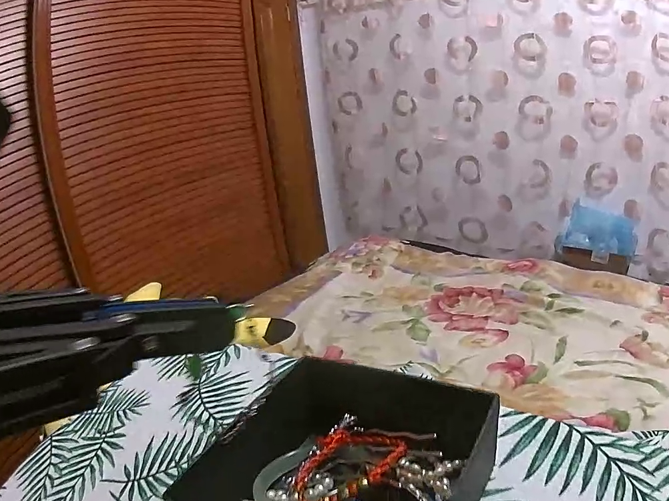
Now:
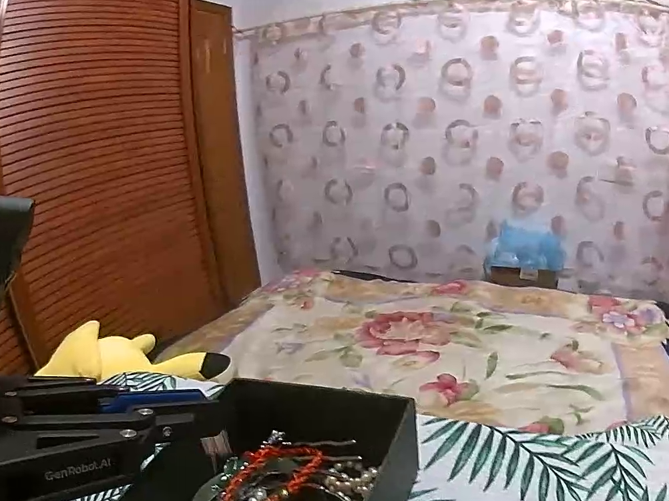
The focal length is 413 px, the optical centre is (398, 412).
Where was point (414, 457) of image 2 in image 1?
[491, 454]
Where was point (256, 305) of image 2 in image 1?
[323, 272]
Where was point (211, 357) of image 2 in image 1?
[275, 323]
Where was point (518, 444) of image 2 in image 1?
[596, 447]
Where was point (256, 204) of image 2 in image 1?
[324, 170]
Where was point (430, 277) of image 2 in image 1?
[501, 253]
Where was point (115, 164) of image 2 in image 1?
[179, 128]
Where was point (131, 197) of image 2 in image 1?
[195, 160]
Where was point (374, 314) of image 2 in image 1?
[444, 287]
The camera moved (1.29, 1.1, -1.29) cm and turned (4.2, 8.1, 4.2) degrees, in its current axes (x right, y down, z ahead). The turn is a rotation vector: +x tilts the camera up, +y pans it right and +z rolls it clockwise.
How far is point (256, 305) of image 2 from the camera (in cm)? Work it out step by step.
In image 1: (323, 272)
Lens distortion: too large to triangulate
Depth ≈ 123.0 cm
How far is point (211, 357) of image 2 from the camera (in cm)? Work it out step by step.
In image 1: (275, 323)
Lens distortion: too large to triangulate
Depth ≈ 75.7 cm
